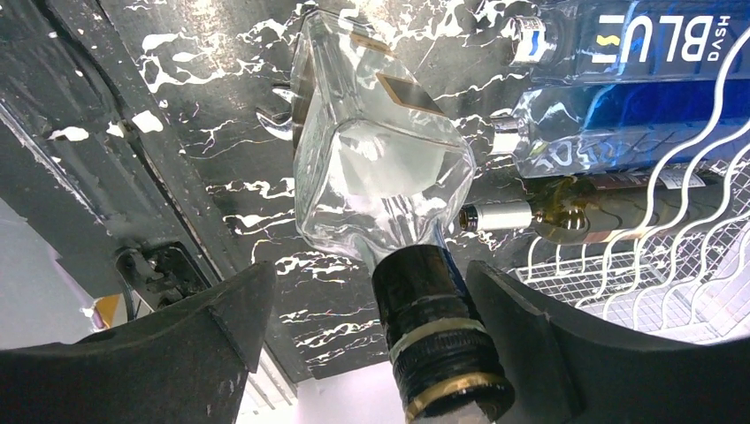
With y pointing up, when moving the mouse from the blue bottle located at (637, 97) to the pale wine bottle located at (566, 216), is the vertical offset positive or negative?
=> Negative
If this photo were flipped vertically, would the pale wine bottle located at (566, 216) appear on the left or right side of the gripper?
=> Right
